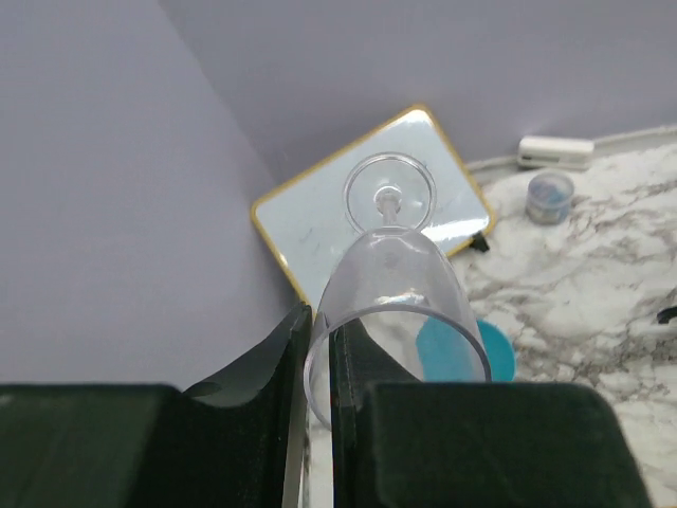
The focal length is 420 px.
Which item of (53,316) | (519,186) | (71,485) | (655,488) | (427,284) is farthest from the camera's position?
(519,186)

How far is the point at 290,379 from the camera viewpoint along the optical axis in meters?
0.091

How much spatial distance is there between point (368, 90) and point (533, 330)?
1.290ft

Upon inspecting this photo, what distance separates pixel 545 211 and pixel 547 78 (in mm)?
183

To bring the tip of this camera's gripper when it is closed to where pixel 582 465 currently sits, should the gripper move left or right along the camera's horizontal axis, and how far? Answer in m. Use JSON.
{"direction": "right", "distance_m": 0.025}

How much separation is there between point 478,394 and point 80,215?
1.128 ft

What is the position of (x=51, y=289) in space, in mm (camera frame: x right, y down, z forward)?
(-192, 20, 271)

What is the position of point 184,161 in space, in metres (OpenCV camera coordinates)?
(-0.173, -0.108, 0.454)

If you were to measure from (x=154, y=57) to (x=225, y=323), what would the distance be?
296mm

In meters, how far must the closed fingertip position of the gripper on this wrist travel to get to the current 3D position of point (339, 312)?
0.027

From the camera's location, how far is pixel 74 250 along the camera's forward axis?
11.60 inches

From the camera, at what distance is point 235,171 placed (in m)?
0.574

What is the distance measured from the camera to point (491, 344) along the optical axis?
1.296ft

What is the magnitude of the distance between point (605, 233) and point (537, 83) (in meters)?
0.230

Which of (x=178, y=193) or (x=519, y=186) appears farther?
(x=519, y=186)

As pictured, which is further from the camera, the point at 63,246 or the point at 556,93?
the point at 556,93

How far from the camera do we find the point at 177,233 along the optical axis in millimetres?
417

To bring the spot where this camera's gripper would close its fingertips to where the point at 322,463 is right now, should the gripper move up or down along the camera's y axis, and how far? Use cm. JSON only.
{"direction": "down", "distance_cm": 24.1}

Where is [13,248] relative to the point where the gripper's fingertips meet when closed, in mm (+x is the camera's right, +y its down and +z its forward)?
(-195, -25, 102)

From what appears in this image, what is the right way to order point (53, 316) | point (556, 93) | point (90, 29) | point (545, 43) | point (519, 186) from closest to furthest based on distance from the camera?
point (53, 316)
point (90, 29)
point (545, 43)
point (556, 93)
point (519, 186)

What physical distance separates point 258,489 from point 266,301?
1.759 feet

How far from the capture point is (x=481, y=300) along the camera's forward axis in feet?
1.891

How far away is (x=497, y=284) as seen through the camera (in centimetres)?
58.2

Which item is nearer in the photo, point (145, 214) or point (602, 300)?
point (145, 214)

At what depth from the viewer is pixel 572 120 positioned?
0.633 meters

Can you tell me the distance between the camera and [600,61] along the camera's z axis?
550mm

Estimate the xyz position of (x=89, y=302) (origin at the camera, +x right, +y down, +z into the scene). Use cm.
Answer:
(-18.4, 3.1, 29.9)
